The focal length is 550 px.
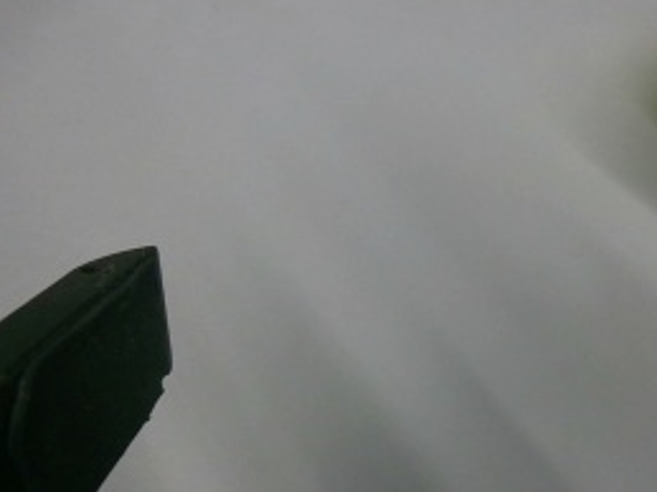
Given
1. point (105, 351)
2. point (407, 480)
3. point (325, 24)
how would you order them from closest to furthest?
point (105, 351), point (407, 480), point (325, 24)

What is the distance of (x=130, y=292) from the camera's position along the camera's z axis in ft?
0.26

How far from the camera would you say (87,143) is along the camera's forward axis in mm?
194

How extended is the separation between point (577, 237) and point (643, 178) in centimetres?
3.2

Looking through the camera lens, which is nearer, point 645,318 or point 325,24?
point 645,318

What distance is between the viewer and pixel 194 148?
0.616 ft

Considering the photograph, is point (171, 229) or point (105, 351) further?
point (171, 229)

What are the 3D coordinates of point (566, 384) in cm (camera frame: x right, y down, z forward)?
(6.2, 3.6, 13.9)

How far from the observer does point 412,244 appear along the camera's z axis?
16.2 centimetres

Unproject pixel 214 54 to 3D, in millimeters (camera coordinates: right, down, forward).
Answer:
(-41, -71, 207)

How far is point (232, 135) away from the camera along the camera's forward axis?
0.619 ft

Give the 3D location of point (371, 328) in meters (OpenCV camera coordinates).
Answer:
(0.012, 0.023, 0.152)

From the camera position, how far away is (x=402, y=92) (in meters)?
0.19

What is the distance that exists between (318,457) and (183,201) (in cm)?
8.8

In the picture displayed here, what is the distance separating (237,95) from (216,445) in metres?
0.12

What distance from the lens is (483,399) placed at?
0.458ft

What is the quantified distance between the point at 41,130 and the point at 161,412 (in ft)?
0.36

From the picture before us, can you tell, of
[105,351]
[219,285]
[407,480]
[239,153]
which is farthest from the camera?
[239,153]

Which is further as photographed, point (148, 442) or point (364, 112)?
point (364, 112)

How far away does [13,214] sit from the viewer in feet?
0.60

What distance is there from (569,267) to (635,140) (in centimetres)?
5.4

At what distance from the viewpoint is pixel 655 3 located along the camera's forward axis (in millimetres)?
197

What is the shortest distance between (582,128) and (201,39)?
14.2cm
